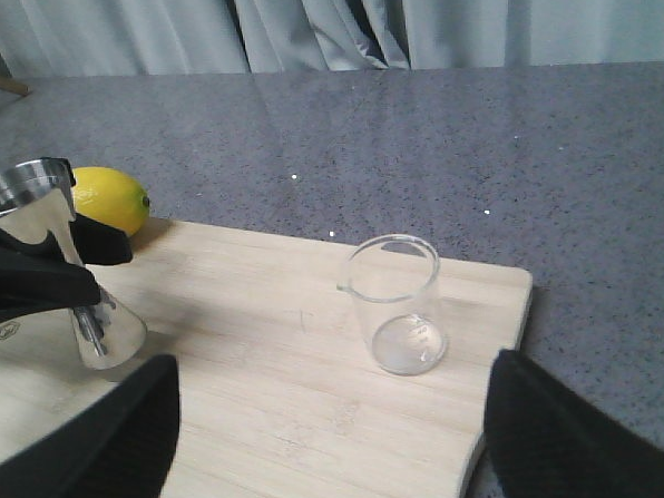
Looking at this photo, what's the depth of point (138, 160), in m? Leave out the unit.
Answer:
0.609
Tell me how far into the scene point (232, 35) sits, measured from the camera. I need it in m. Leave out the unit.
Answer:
0.730
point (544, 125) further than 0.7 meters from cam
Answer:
No
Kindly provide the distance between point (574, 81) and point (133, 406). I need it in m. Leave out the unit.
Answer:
0.555
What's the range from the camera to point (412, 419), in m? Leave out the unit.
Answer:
0.272
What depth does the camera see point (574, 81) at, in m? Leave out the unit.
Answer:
0.536
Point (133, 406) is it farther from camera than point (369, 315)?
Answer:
No
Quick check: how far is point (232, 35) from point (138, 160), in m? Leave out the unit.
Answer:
0.238
